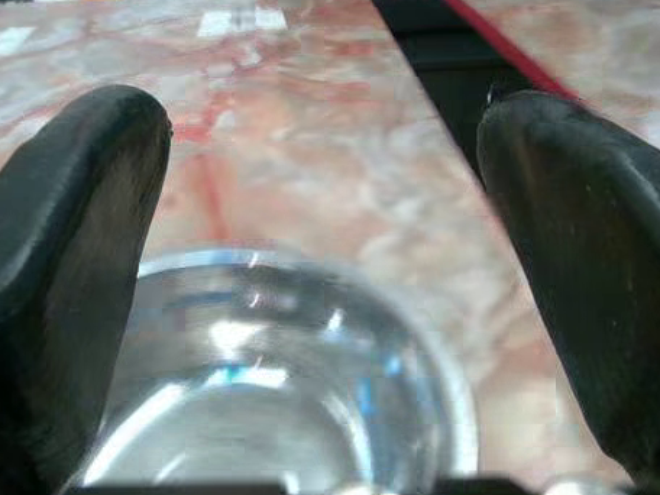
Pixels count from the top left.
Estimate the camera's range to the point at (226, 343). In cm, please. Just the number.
20.2
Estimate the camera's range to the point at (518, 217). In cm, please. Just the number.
8.8
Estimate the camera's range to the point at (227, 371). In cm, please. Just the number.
20.1
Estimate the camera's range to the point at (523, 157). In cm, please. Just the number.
8.4
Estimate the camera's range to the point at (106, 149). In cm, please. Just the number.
6.9
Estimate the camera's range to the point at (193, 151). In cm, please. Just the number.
37.0
